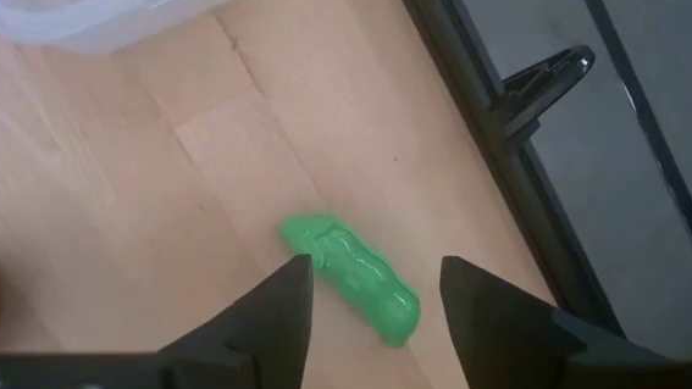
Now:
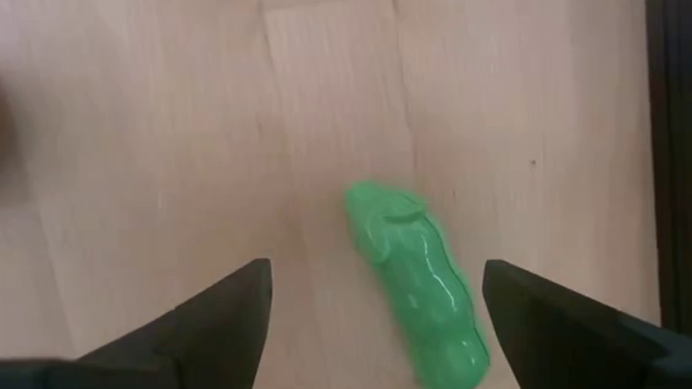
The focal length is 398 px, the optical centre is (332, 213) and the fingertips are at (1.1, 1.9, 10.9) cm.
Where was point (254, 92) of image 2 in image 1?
[187, 185]
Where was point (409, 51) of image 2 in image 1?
[283, 117]
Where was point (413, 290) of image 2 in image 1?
[351, 278]
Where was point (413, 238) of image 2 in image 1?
[336, 242]
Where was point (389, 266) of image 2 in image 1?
[328, 267]
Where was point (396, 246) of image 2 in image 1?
[326, 252]
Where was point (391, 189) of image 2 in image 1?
[309, 215]
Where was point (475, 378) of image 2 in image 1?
[415, 317]
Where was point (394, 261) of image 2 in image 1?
[329, 262]
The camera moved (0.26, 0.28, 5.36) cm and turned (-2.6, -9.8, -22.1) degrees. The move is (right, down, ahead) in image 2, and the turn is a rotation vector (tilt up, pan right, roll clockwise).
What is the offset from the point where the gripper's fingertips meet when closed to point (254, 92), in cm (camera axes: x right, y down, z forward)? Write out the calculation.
In image 1: (187, 185)
Lens distortion: small
With the camera's turn undone = (187, 185) rotated by (2.6, 9.8, 22.1) degrees = (281, 131)
Disparity in y = 131 - 92 = 39 px
Pixels from centre = 131 - 213 = -82 px
Depth = (focal length * move down - pixels from centre * move ahead) / disparity = (398 * 0.28 - (-82) * 5.36) / 39 = (111.44 - (-439.52)) / 39 = 550.96 / 39 = 14.1 cm
Right of the camera = (x - centre x) * depth / focal length = (254 - 332) * 14.1 / 398 = -2.8 cm
Down from the camera = (y - centre y) * depth / focal length = (92 - 213) * 14.1 / 398 = -4.3 cm
From the fingertips = (right, down, depth) - fingertips = (-2.8, -4.3, 14.1) - (1.1, 1.9, 10.9) = (-3.9, -6.2, 3.2) cm
Would closing now pinch that exact spot? no
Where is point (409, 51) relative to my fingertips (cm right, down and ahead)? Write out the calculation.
In image 1: (283, 117)
Lens distortion: small
With the camera's turn undone = (283, 117) rotated by (2.6, 9.8, 22.1) degrees = (393, 99)
Disparity in y = 99 - 51 = 48 px
Pixels from centre = 99 - 213 = -114 px
Depth = (focal length * move down - pixels from centre * move ahead) / disparity = (398 * 0.28 - (-114) * 5.36) / 48 = (111.44 - (-611.04)) / 48 = 722.48 / 48 = 15.1 cm
Right of the camera = (x - centre x) * depth / focal length = (409 - 332) * 15.1 / 398 = 2.9 cm
Down from the camera = (y - centre y) * depth / focal length = (51 - 213) * 15.1 / 398 = -6.1 cm
From the fingertips = (right, down, depth) - fingertips = (2.9, -6.1, 15.1) - (1.1, 1.9, 10.9) = (1.8, -8.0, 4.2) cm
Would closing now pinch that exact spot? no
